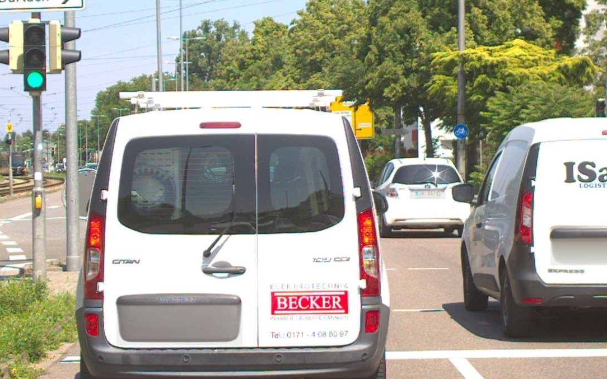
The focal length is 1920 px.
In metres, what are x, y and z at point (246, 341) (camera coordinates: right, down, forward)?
(-0.30, 0.80, 10.19)

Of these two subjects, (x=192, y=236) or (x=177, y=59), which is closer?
(x=192, y=236)

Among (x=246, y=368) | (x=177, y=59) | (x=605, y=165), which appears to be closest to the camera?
(x=246, y=368)

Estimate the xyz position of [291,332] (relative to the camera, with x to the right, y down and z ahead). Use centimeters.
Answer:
(-6, 76, 1019)

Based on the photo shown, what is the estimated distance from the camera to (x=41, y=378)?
1301cm

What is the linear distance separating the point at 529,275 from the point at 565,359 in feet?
4.04

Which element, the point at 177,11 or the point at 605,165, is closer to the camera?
the point at 605,165

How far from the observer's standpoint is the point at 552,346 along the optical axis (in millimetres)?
15200

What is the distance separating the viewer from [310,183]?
10.4m

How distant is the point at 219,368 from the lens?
1012 cm

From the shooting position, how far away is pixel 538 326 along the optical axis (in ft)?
49.8

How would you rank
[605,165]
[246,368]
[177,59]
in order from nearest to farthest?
[246,368] → [605,165] → [177,59]

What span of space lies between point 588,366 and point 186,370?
4531 mm

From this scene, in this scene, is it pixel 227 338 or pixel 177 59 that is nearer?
pixel 227 338

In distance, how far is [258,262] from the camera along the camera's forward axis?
33.5ft

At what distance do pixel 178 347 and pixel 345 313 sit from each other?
0.91m

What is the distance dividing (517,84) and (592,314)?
60.9 m

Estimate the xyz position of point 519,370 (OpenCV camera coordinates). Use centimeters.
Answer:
(151, 126, 1346)

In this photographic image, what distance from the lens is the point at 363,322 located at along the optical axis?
10.3m

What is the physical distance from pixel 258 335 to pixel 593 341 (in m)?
5.98

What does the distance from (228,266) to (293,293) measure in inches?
14.8

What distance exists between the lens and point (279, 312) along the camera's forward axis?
33.4 ft

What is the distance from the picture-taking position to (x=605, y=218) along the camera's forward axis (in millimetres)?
14795
